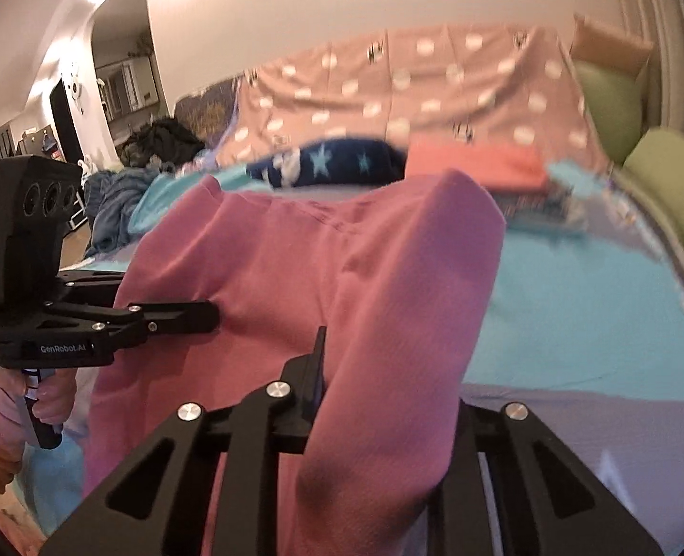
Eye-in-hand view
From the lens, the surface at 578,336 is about 0.18 metres away.
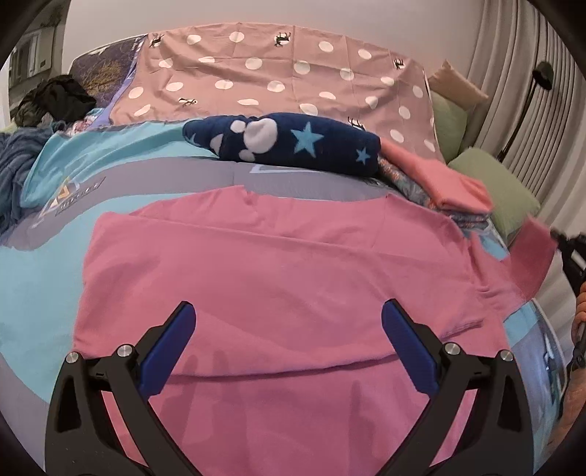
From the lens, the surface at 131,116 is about 0.54 metres away.
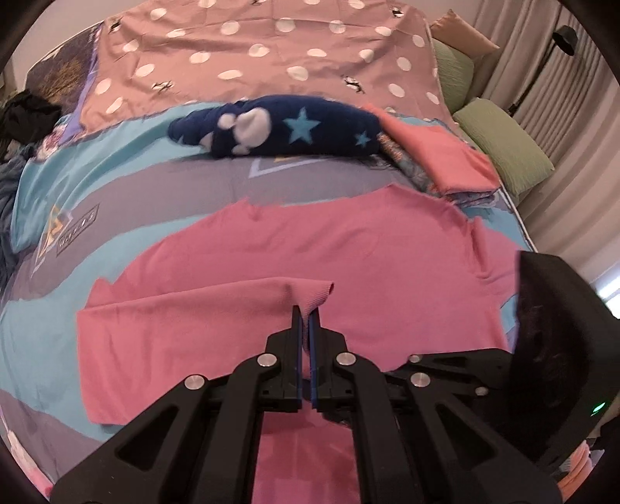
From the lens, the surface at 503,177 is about 0.70 metres away.
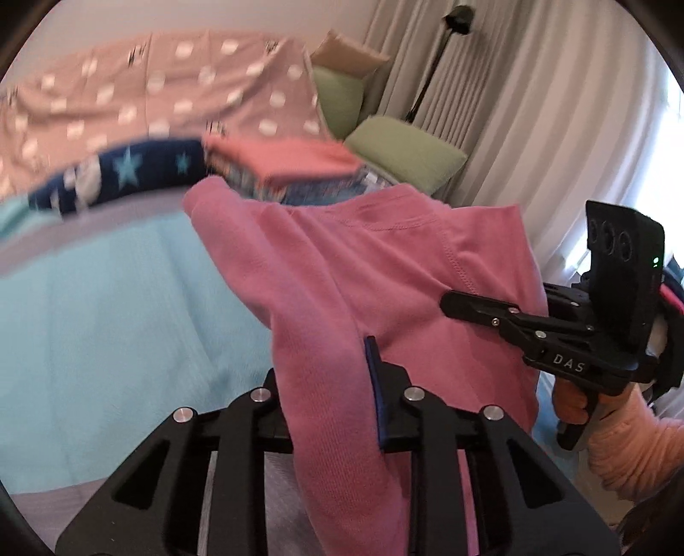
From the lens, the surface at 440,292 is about 0.14 metres away.
